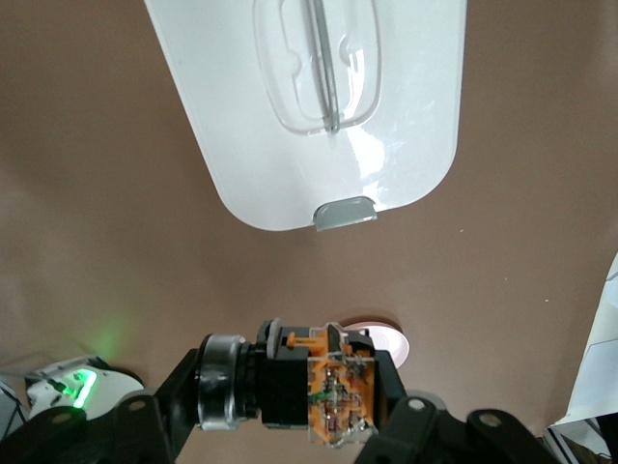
### The spot at column 210, row 275 or the spot at column 322, row 417, farther from camera?
the spot at column 210, row 275

### Hey, which is nearer the camera, the spot at column 550, row 387 or the spot at column 131, row 155?
the spot at column 131, row 155

### What's the front-to-back distance from the spot at column 200, row 101 to the spot at column 337, row 236, relative to the camera?
about 28.8 cm

### Is the spot at column 471, row 402 at less than 220 cm from the camera? (Y/N)
Y

### Between the spot at column 210, row 275 and the spot at column 471, row 402, what's the distance?
about 75.7 cm

